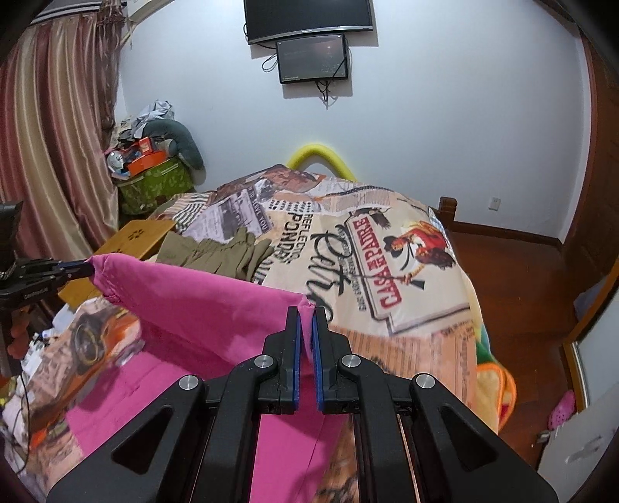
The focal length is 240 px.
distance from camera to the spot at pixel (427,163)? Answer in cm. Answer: 124.9 cm.
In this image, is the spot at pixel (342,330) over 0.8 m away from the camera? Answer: Nope.
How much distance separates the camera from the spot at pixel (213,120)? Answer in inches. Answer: 54.9 in.
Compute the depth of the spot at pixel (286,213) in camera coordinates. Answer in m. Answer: 0.643 m.
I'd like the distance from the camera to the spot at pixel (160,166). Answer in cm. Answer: 136.0 cm.
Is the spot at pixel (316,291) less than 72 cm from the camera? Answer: Yep.
